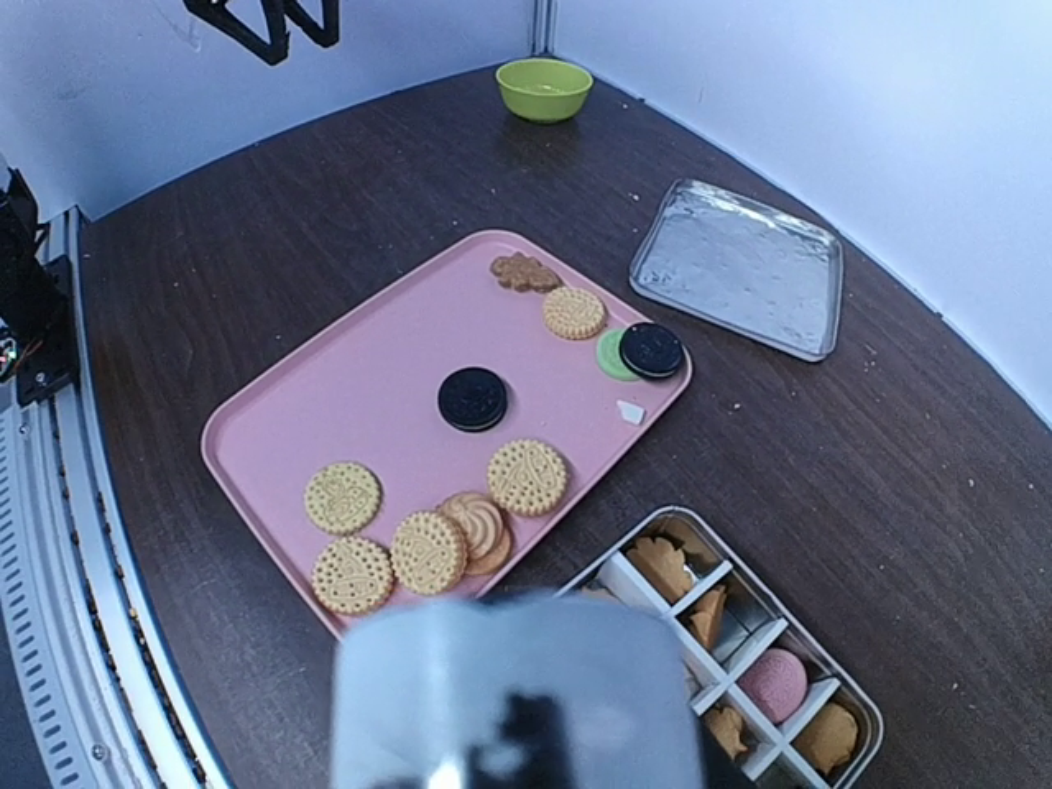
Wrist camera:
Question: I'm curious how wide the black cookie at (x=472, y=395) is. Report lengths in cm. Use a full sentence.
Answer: From the image, the width of the black cookie at (x=472, y=395) is estimated at 4.6 cm.

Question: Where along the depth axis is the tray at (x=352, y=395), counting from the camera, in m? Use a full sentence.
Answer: The distance between the lens and the tray at (x=352, y=395) is 0.374 m.

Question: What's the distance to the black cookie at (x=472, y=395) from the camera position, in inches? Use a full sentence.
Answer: Seen from the camera, the black cookie at (x=472, y=395) lies at a depth of 14.5 in.

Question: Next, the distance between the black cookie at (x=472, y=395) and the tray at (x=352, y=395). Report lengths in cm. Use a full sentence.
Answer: From the black cookie at (x=472, y=395) to the tray at (x=352, y=395) it is 8.6 cm.

